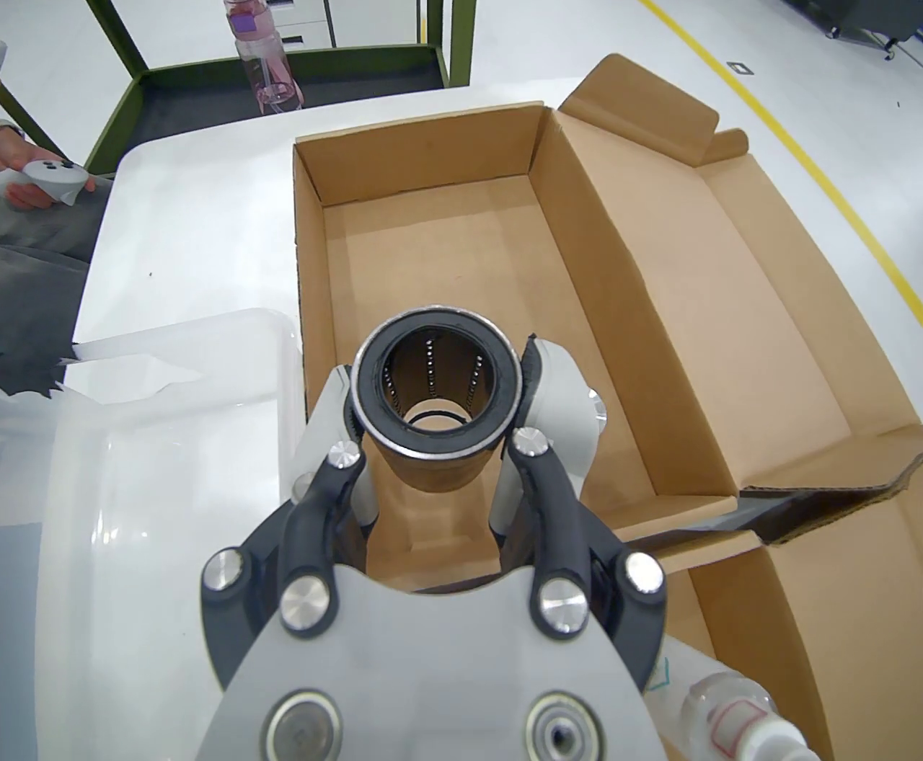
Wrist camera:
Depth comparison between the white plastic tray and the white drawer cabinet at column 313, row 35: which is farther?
The white drawer cabinet
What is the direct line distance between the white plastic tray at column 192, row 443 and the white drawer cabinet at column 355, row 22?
184.0 cm
